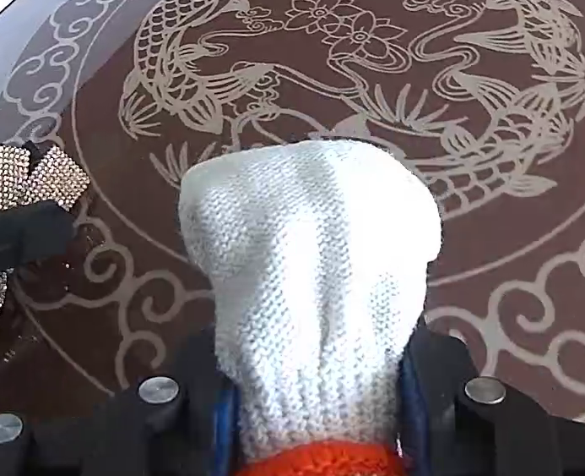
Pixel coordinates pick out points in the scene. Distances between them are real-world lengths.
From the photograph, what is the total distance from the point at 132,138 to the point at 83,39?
3.03 inches

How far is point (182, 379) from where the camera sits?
89 millimetres

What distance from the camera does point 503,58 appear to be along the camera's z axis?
15.3cm

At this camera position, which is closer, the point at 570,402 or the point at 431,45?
the point at 570,402

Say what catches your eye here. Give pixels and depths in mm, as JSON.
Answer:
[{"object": "white knitted glove", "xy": [317, 278], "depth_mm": 95}]

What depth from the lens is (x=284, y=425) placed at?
8.5 cm

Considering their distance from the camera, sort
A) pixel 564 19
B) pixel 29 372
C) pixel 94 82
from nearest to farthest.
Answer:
pixel 29 372 < pixel 564 19 < pixel 94 82

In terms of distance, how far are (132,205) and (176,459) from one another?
9.4cm

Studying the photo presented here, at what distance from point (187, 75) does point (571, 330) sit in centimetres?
14.8

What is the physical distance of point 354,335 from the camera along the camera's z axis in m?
0.092

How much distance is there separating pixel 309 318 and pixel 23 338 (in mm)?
93

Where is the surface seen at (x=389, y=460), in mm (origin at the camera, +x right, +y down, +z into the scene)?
(16, 39, 83)

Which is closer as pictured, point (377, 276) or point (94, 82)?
point (377, 276)

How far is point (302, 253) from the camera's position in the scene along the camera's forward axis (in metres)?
0.096

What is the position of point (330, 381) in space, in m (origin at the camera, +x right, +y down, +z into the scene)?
(0.006, 0.025, 0.089)

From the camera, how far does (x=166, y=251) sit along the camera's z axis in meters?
0.140

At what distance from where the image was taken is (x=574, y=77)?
143 millimetres

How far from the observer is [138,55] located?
0.189 meters
